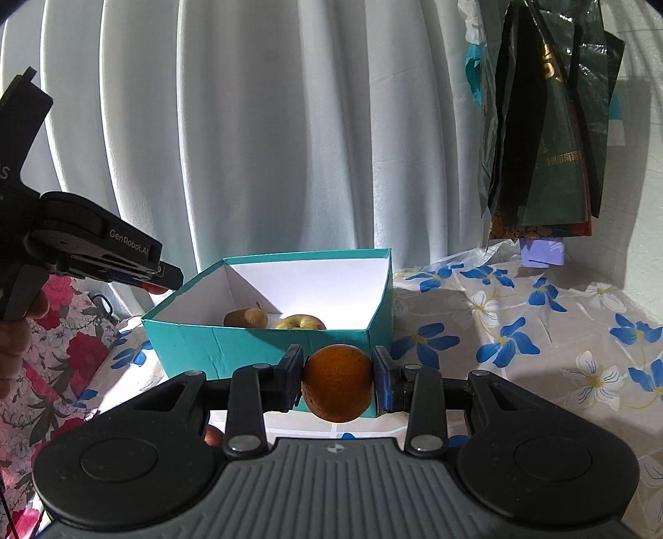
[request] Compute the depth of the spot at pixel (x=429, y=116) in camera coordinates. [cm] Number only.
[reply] 48.1
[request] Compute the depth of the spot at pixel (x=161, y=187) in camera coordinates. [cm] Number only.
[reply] 47.9
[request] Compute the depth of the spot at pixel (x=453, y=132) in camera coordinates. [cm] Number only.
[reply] 50.3
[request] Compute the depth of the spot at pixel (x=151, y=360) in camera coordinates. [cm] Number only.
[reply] 42.9
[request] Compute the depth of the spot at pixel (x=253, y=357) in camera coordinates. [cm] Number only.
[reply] 29.2
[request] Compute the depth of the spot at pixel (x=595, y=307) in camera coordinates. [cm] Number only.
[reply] 37.0
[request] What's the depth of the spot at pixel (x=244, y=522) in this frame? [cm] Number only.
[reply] 3.6
